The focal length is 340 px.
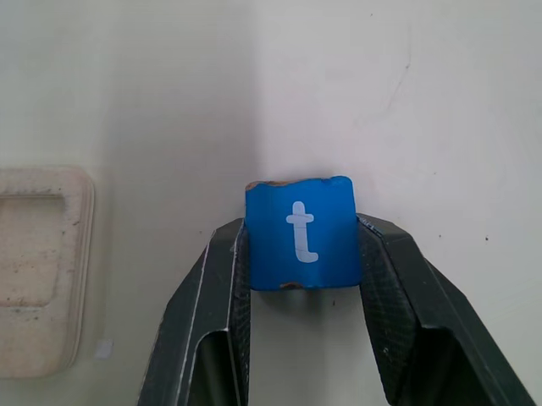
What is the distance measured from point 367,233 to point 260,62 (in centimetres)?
7.1

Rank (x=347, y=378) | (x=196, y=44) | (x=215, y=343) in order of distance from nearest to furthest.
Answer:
(x=215, y=343) → (x=347, y=378) → (x=196, y=44)

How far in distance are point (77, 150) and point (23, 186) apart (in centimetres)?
1.9

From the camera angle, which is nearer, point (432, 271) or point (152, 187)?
point (432, 271)

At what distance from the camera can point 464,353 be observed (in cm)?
5.5

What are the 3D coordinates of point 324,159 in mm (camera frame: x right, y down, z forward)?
(19, -14, 109)

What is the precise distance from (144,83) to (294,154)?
0.058m

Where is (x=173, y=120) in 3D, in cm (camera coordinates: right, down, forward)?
(-3.2, -2.8, 11.2)

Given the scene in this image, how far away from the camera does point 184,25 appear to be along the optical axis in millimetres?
118

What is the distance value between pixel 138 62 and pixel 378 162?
9.0 cm

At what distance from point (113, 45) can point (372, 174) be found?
3.98 inches

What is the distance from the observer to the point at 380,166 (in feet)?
0.354

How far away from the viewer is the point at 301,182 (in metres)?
0.096

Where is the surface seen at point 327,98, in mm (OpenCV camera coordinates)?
(21, -36, 113)

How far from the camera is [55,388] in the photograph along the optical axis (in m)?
0.094

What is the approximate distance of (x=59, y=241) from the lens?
0.327 feet

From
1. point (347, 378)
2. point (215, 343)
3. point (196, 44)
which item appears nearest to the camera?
point (215, 343)

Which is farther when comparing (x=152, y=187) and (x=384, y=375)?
(x=152, y=187)

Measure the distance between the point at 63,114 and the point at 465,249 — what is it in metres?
0.138

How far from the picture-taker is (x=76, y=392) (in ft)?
0.308

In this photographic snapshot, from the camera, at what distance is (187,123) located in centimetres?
11.2

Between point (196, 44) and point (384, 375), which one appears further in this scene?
point (196, 44)

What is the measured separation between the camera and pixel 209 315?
0.061m
